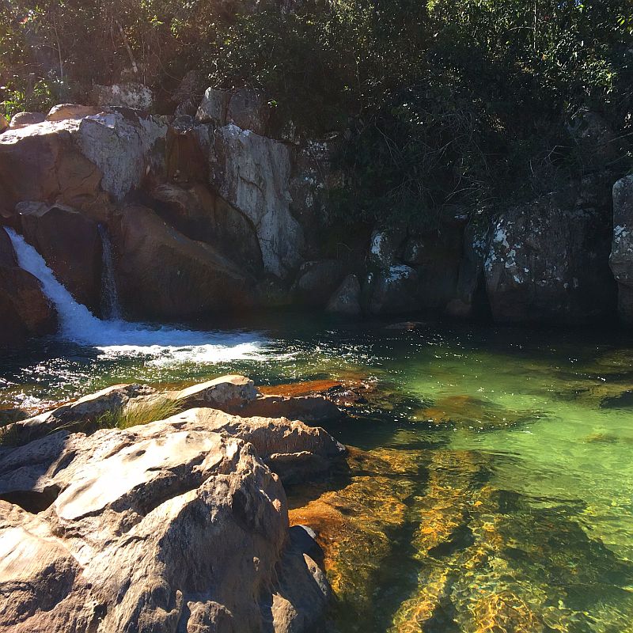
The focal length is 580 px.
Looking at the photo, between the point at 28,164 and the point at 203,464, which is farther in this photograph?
the point at 28,164

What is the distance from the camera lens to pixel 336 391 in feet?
21.6

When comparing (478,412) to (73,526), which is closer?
(73,526)

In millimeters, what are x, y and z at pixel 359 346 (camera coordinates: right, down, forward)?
(703, 484, 9414)

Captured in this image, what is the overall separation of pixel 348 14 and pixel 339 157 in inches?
128

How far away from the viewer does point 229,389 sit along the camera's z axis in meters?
5.10

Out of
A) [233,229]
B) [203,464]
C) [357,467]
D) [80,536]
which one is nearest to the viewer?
[80,536]

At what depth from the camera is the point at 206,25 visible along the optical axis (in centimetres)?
1598

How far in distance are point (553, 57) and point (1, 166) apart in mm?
10982

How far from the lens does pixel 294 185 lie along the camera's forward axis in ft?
44.9

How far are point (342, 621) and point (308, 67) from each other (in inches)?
514

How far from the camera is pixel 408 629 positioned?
2.66 metres

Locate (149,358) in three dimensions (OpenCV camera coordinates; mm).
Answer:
(-2472, 617, 8570)

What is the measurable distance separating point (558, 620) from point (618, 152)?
36.1ft

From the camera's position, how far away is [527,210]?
11.3 metres

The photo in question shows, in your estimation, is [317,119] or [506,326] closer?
[506,326]

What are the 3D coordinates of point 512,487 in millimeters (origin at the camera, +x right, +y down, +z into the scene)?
(1398, 1217, 4121)

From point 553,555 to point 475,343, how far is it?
21.5ft

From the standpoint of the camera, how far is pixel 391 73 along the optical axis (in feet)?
43.6

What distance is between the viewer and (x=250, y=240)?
43.2 ft

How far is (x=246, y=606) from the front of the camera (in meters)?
2.43

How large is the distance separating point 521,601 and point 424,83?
12164 millimetres

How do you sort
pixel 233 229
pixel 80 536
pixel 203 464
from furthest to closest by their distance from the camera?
1. pixel 233 229
2. pixel 203 464
3. pixel 80 536
